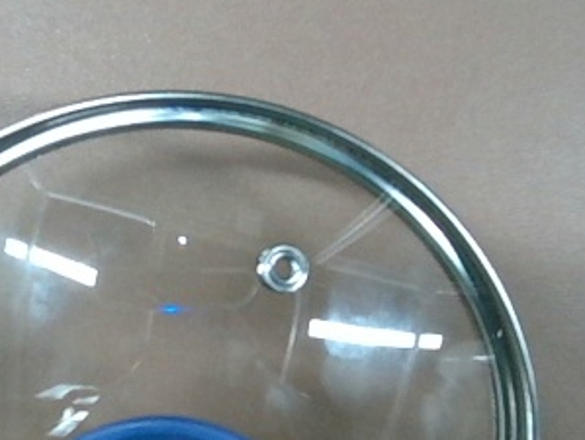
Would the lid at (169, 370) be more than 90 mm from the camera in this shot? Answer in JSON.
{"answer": true}
